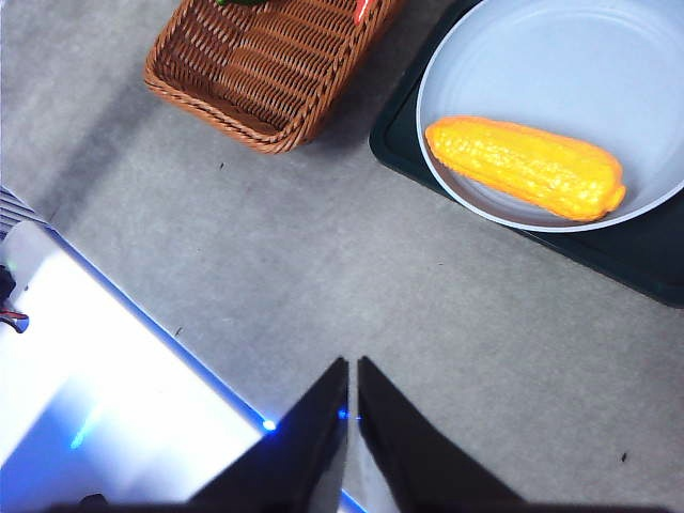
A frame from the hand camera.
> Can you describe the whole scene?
A yellow ear of corn lies on a round grey plate, which rests on a dark tray at the right. A brown woven basket is at the top left, and a shiny white object with a blue edge is at the lower left. Dark gripper fingers show at the bottom, over a plain grey surface.
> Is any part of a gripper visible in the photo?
Yes, at the bottom.
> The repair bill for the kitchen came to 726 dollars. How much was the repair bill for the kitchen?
726 dollars
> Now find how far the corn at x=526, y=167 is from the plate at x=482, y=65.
About 11.6 centimetres apart.
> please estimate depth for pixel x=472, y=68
Its depth is about 38.2 centimetres.
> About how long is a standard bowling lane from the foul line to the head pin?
It is about 18.3 metres (60 feet) long.
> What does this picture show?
A gripper reaches over a grey surface with a toy-like ear of corn on a round grey plate and a brown woven basket nearby.
